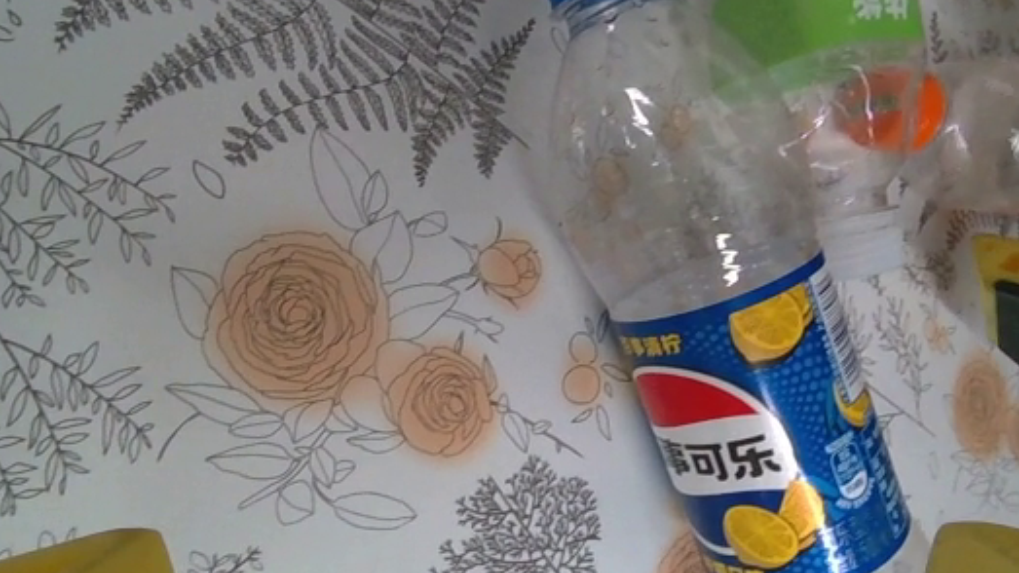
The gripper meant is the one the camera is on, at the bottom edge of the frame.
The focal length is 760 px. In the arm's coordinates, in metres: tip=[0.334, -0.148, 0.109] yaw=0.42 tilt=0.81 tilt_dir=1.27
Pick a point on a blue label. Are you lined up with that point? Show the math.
Blue label: at (754, 398)
Where the gripper would land, going straight down: (311, 481)
Gap right in the image ≈ 0.086 m
Gap up in the image ≈ 0.018 m
Image right, in the arm's axes = (cos(yaw), sin(yaw)) = (cos(0.42), sin(0.42)) = (0.913, 0.408)
Image up, in the arm's axes = (-sin(yaw), cos(yaw)) = (-0.408, 0.913)
Move = gap right × image right + gap up × image up = 0.086 × (0.913, 0.408) + 0.018 × (-0.408, 0.913) = (0.071, 0.052) m
Goal = tip + move = (0.334, -0.148) + (0.071, 0.052) = (0.405, -0.096) m
Length of the move = √(0.071² + 0.052²) = 0.088 m
Lined up (within 0.02 m)? 0.088 ≥ 0.02, so no
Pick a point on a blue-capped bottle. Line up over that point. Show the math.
Blue-capped bottle: at (673, 174)
Where the gripper would land, going straight down: (311, 481)
Gap right in the image ≈ 0.069 m
Gap up in the image ≈ 0.070 m
Image right, in the arm's axes = (cos(yaw), sin(yaw)) = (cos(0.42), sin(0.42)) = (0.913, 0.408)
Image up, in the arm's axes = (-sin(yaw), cos(yaw)) = (-0.408, 0.913)
Move = gap right × image right + gap up × image up = 0.069 × (0.913, 0.408) + 0.070 × (-0.408, 0.913) = (0.034, 0.092) m
Goal = tip + move = (0.334, -0.148) + (0.034, 0.092) = (0.368, -0.056) m
Length of the move = √(0.034² + 0.092²) = 0.098 m
Lined up before moving (within 0.02 m)? 0.098 ≥ 0.02, so no
